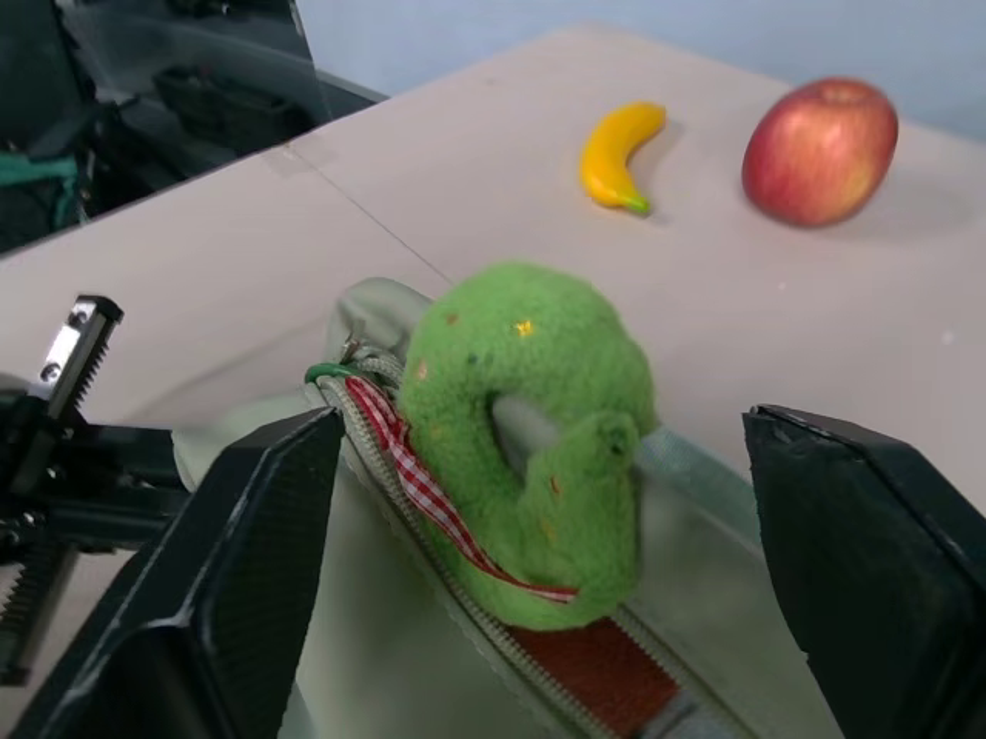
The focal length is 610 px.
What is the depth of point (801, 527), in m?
0.08
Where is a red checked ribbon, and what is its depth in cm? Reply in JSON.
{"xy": [422, 491], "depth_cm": 12.9}
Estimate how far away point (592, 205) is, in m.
0.43
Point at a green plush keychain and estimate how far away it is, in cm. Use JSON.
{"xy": [526, 337], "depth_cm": 11.9}
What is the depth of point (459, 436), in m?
0.13
